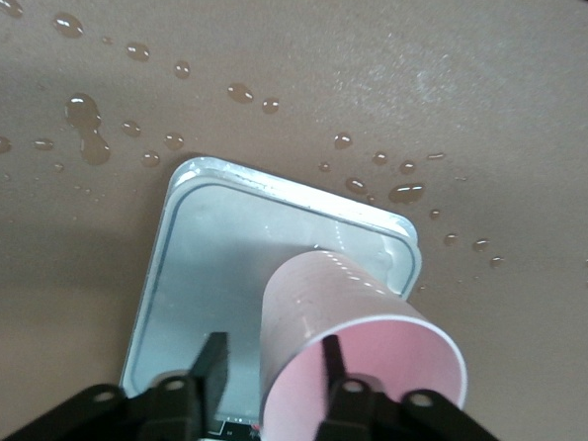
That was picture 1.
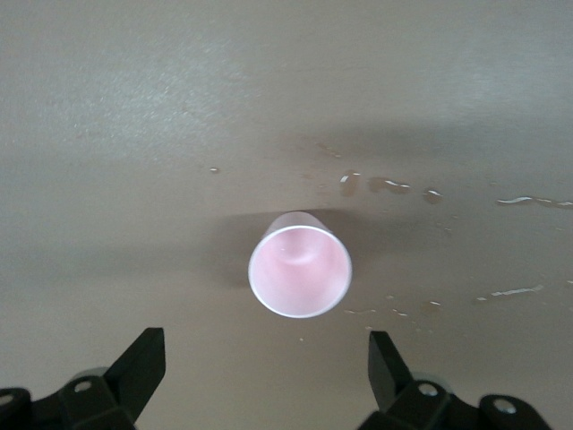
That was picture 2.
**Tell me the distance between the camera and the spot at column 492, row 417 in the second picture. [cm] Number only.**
9.2

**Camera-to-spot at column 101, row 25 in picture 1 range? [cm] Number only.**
18.8

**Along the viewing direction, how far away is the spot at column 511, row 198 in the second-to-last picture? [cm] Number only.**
25.2

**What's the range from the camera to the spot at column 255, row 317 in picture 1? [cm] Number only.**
20.7

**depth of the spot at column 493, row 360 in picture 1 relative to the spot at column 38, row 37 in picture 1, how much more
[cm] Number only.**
11.0

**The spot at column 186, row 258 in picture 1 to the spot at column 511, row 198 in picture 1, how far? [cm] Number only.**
21.0

